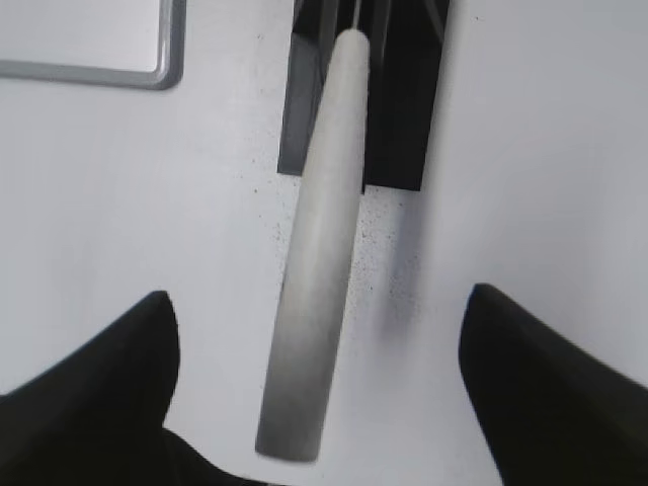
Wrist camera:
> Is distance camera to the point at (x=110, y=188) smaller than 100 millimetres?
No.
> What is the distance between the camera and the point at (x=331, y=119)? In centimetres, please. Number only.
13.1
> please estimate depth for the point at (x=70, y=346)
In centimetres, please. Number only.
29.7
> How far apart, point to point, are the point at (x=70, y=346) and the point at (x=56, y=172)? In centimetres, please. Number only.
10.3
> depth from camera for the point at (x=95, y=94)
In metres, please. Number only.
0.275
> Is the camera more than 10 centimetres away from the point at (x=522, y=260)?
Yes.
